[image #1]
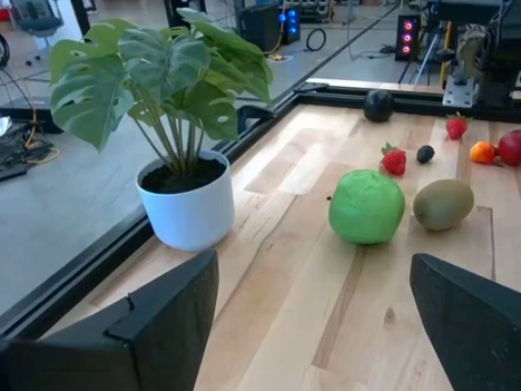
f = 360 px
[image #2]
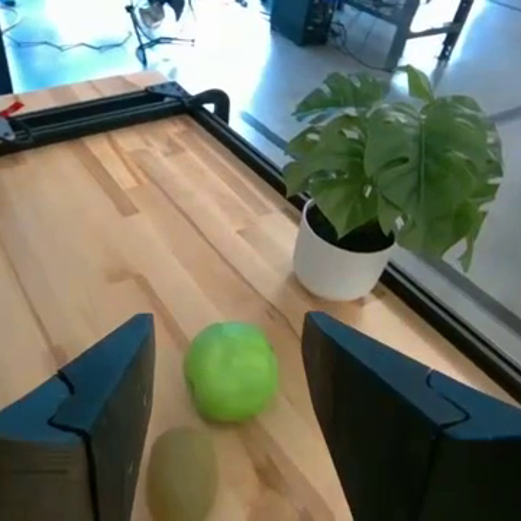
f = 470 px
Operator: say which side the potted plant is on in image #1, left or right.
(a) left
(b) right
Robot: a
